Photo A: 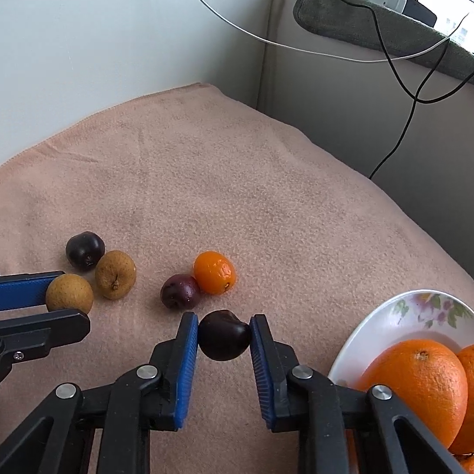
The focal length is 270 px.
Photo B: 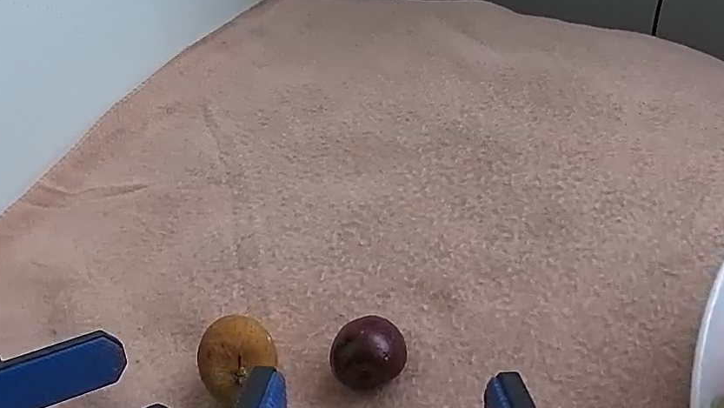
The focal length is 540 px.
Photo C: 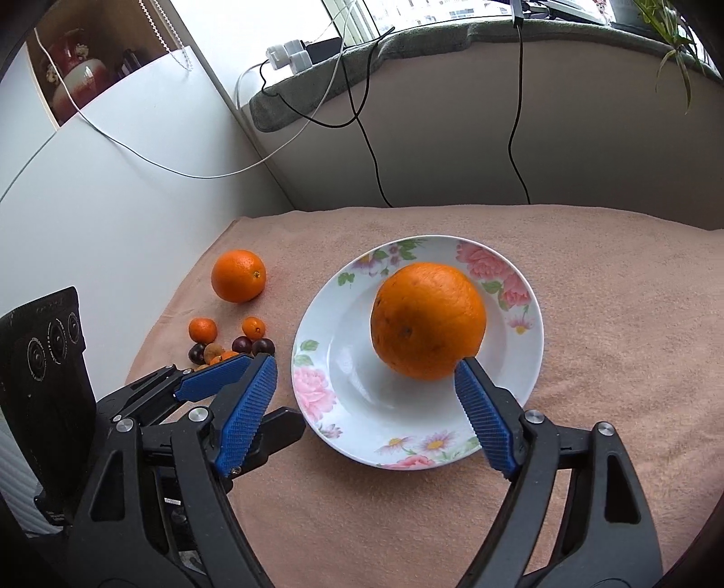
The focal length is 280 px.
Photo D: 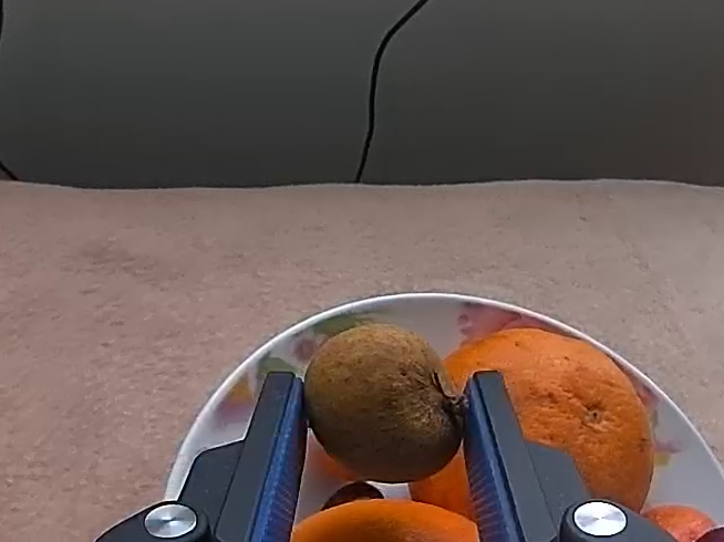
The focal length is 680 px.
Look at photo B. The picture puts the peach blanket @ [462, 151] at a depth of 223 mm.
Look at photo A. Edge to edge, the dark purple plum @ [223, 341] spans 24 mm.
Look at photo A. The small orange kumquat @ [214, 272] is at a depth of 157 mm.
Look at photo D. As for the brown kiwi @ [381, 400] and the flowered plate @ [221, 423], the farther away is the flowered plate.
